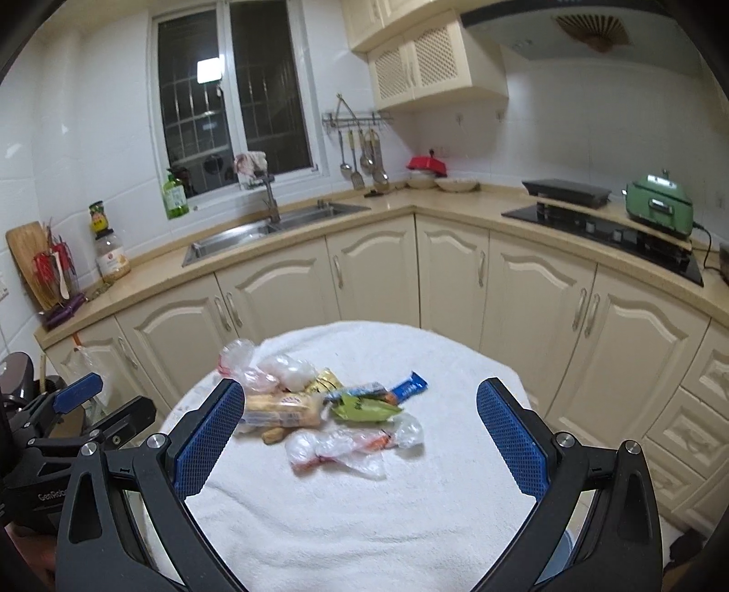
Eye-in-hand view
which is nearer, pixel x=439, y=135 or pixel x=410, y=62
pixel x=410, y=62

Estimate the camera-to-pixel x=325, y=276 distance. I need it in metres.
1.1

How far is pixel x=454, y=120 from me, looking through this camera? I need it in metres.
1.4

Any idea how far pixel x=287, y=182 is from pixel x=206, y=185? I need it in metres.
0.5

